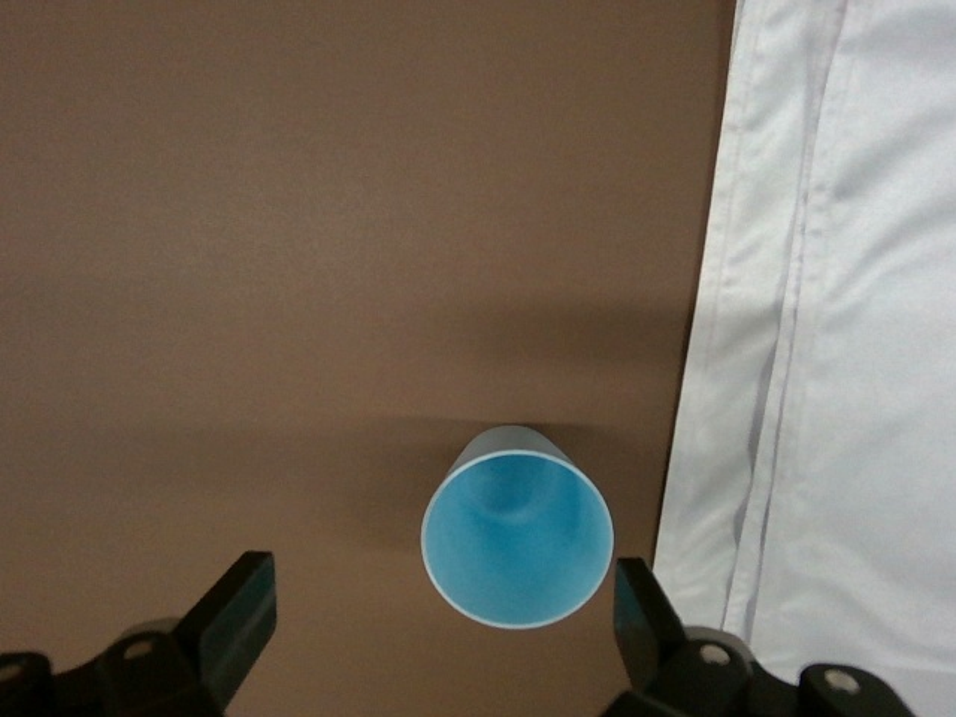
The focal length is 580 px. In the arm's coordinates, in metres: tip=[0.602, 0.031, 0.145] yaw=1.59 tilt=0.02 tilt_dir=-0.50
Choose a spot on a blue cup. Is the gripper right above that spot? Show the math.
Blue cup: at (516, 526)
Where the gripper would land: (467, 451)
Offset right in the image ≈ 0.025 m
Offset up in the image ≈ -0.039 m
Image right, in the arm's axes = (cos(yaw), sin(yaw)) = (cos(1.59), sin(1.59)) = (-0.019, 1.000)
Image up, in the arm's axes = (-sin(yaw), cos(yaw)) = (-1.000, -0.019)
Move = offset right × image right + offset up × image up = 0.025 × (-0.019, 1.000) + (-0.039) × (-1.000, -0.019) = (0.039, 0.026) m
New position = tip + move = (0.602, 0.031) + (0.039, 0.026) = (0.641, 0.057) m
Distance to move = √(0.039² + 0.026²) = 0.047 m
Lined up (within 0.02 m)? 0.047 ≥ 0.02, so no
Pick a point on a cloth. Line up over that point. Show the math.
Cloth: at (804, 544)
Where the gripper would land: (467, 451)
Offset right in the image ≈ 0.182 m
Offset up in the image ≈ -0.055 m
Image right, in the arm's axes = (cos(yaw), sin(yaw)) = (cos(1.59), sin(1.59)) = (-0.019, 1.000)
Image up, in the arm's axes = (-sin(yaw), cos(yaw)) = (-1.000, -0.019)
Move = offset right × image right + offset up × image up = 0.182 × (-0.019, 1.000) + (-0.055) × (-1.000, -0.019) = (0.052, 0.183) m
New position = tip + move = (0.602, 0.031) + (0.052, 0.183) = (0.654, 0.214) m
Distance to move = √(0.052² + 0.183²) = 0.190 m
Lined up already (within 0.02 m)? 0.190 ≥ 0.02, so no
